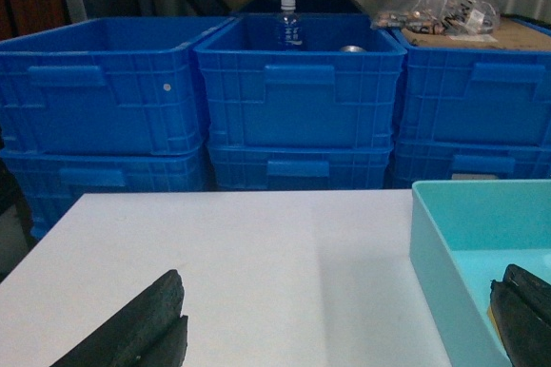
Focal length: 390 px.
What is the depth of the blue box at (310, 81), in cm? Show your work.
Real span ≈ 28.5 cm
Edges: (205, 80), (396, 82)
Span in pixels = √((396 - 205)² + (82 - 80)²) = 191 px
Depth = focal length · real span / span in pixels = 390 · 28.5 / 191 = 58.2 cm
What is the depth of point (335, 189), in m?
0.663
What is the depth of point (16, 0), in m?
0.790
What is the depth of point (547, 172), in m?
0.672
